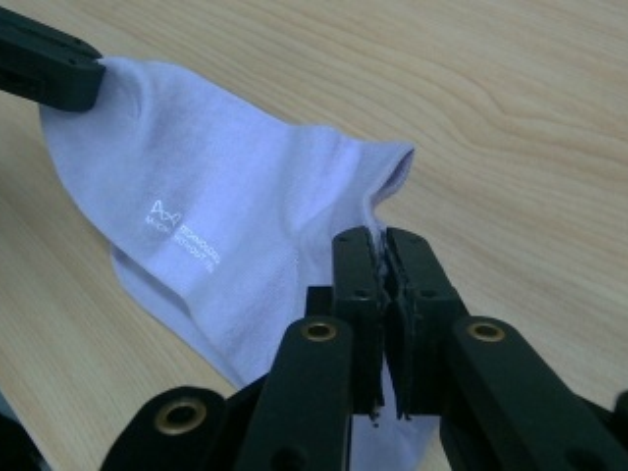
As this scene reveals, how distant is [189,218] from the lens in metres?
0.175

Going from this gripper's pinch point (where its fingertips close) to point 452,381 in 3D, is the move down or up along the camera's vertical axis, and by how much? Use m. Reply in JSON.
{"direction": "down", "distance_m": 0.018}

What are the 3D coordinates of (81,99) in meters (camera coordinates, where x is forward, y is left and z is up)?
(0.174, 0.092, 0.054)

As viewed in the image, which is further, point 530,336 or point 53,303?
point 53,303

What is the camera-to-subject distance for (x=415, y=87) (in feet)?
0.750

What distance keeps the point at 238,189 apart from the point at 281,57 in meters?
0.130

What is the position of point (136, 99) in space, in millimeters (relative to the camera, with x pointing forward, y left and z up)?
(178, 72, 56)

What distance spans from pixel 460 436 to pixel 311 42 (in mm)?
249

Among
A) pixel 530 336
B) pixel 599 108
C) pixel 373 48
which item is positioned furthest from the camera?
pixel 373 48

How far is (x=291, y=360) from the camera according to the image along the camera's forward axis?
0.063m

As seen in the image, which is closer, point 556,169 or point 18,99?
point 556,169

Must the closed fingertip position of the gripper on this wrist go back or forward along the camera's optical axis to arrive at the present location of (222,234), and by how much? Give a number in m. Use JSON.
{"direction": "forward", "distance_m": 0.053}

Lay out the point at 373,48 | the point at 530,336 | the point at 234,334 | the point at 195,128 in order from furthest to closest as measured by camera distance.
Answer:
the point at 373,48
the point at 195,128
the point at 530,336
the point at 234,334

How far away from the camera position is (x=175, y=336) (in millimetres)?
188

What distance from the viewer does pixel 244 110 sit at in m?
0.177

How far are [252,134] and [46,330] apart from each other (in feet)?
0.437

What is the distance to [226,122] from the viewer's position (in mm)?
177

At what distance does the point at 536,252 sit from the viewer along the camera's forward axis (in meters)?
0.172

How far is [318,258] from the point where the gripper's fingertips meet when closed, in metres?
0.016

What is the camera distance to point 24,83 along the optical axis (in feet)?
0.537

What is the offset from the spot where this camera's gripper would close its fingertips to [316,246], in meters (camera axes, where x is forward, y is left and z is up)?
(0.009, 0.014, 0.003)

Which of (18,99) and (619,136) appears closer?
(619,136)

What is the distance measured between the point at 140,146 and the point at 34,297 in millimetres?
98

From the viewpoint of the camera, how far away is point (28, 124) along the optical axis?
0.277 meters

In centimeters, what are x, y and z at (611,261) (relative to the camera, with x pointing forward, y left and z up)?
(16.4, -12.0, -1.1)

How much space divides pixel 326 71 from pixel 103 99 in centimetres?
12.2

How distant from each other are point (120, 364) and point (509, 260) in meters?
0.171
